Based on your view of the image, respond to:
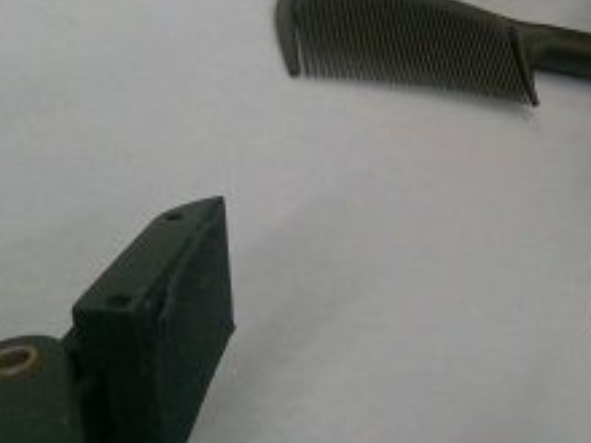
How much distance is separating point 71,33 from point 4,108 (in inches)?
1.36

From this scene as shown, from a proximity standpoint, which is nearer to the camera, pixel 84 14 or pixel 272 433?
pixel 272 433

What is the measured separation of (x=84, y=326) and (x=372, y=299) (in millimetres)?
107

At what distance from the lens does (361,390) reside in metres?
0.15

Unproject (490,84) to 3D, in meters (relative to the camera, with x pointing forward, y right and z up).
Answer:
(0.228, 0.078, 0.055)

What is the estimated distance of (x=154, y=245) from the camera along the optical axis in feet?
0.28

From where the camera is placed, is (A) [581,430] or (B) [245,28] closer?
(A) [581,430]

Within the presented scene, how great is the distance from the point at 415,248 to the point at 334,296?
0.113ft

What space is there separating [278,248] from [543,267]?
0.10 meters

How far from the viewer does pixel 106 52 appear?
0.18m

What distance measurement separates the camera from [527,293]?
0.613ft

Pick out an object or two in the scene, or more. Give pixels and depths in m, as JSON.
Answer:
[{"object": "comb", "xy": [460, 36], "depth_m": 0.234}]

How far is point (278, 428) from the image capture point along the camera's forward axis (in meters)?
0.14

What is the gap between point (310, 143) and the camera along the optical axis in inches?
7.44

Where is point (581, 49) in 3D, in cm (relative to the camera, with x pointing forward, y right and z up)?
(24.9, 12.8, 7.7)

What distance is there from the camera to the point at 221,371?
143mm

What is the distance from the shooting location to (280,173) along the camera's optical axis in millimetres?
179

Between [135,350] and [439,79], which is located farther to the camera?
[439,79]
